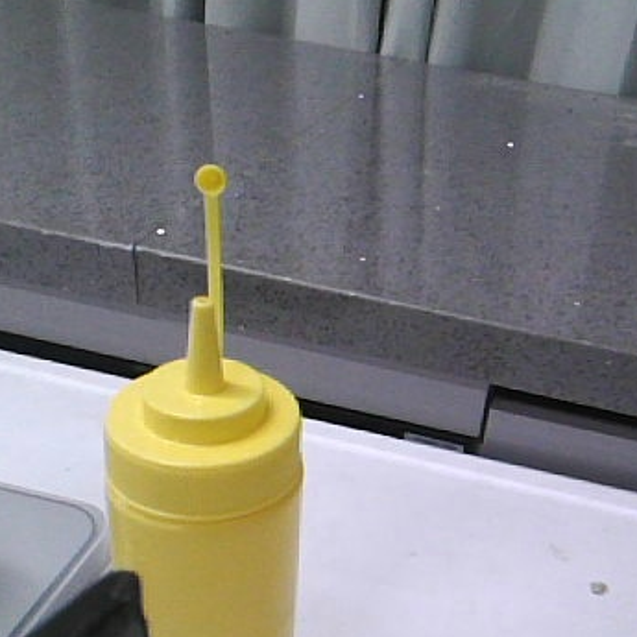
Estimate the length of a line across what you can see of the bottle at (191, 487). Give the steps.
True span ≈ 5.9 cm
Endpoints: (107, 491), (300, 483)
Apparent span = √((300 - 107)² + (491 - 483)²) = 193 px
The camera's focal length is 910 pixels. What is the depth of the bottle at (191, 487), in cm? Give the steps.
Distance = focal length · true span / apparent span = 910 · 5.9 / 193 = 27.8 cm
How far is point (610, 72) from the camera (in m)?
1.043
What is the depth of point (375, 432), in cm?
58.3
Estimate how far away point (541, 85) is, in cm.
103.7
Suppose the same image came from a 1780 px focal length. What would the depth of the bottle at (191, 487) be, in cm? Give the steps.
Distance = focal length · true span / apparent span = 1780 · 5.9 / 193 = 54.4 cm
